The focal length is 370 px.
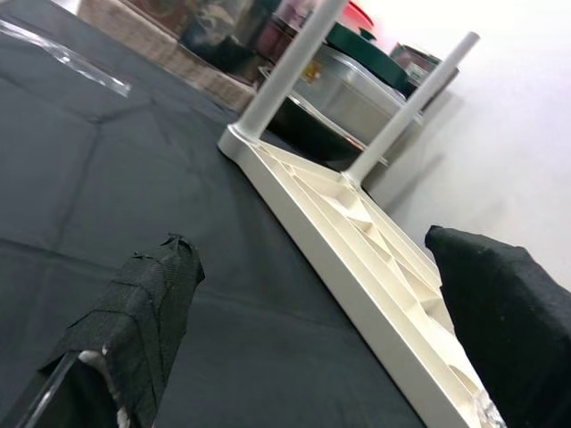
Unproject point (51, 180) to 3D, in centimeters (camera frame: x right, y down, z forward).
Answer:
(-18.2, -2.8, 27.8)

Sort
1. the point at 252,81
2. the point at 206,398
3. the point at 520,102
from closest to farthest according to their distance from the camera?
the point at 206,398 → the point at 520,102 → the point at 252,81

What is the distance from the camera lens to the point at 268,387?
10.19 inches

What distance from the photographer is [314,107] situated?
2.911ft

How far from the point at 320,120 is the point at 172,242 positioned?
81.9 centimetres

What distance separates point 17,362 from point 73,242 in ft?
0.302

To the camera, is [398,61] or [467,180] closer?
[467,180]

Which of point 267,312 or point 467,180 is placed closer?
point 267,312

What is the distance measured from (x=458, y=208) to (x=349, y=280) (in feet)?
1.704

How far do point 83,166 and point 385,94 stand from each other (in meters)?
0.736

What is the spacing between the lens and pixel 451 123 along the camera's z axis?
2.991 feet

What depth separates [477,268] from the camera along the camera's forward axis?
8.1cm

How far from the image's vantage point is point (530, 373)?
67 millimetres

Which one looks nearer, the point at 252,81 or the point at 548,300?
the point at 548,300

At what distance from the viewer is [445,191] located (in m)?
0.859

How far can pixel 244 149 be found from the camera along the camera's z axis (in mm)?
559

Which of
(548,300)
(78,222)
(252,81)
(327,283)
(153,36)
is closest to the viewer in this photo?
(548,300)

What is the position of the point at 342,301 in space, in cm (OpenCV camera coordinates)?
(6.6, 10.0, 42.2)

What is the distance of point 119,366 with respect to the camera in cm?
6.0

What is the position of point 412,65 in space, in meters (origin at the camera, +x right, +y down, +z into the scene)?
(0.364, -0.435, 1.023)

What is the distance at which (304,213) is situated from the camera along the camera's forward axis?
475mm

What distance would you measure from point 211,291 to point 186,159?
0.752 feet

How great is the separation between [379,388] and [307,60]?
1.453ft
